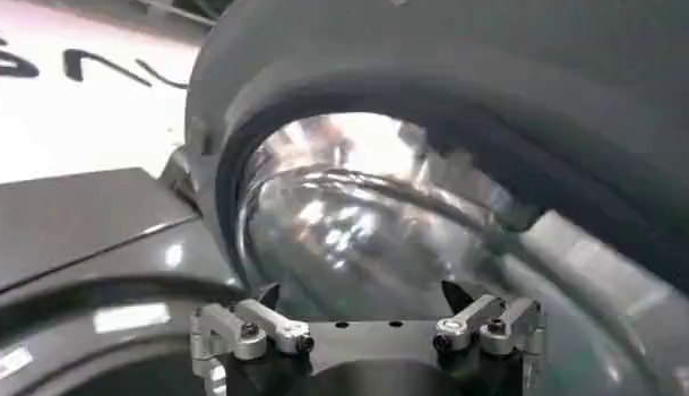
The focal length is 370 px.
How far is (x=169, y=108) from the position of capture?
106.05 inches

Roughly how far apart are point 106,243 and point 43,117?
1855 mm

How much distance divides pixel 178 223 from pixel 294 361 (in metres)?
0.473

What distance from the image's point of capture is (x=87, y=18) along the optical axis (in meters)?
2.886

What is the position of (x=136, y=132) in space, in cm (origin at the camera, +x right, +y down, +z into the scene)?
(-122.5, -38.2, 219.9)

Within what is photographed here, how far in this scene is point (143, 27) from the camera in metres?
3.487

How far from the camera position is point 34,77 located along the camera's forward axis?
197.7 centimetres

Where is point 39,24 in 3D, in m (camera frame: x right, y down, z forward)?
(-1.937, -1.100, 2.386)

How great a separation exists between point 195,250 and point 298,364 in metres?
0.438

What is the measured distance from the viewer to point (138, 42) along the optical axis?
3.200 metres

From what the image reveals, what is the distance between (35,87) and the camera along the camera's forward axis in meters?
1.931

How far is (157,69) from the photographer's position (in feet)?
10.026

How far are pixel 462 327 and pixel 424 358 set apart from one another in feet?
0.065

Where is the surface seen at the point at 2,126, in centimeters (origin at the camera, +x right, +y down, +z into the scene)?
(-147.0, -30.8, 161.3)

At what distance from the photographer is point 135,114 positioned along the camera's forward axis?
2.347 m

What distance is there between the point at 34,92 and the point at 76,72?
425mm

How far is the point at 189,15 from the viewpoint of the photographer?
166.89 inches
